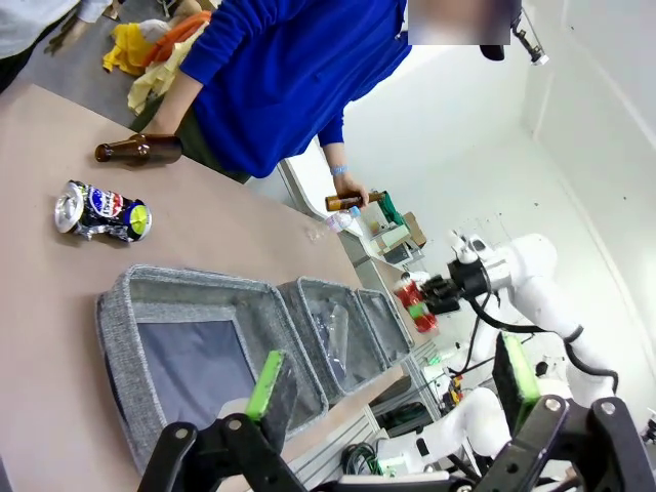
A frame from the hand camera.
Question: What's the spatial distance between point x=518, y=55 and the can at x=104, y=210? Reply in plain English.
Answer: 346.6 cm or so.

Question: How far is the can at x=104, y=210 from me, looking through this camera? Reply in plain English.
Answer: It's roughly 38.9 cm from the lens.

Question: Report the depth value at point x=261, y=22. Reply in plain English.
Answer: I'd say 61.1 cm.

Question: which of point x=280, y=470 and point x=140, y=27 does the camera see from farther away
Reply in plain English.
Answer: That's point x=140, y=27.

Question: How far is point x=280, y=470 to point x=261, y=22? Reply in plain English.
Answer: About 73.5 cm apart.

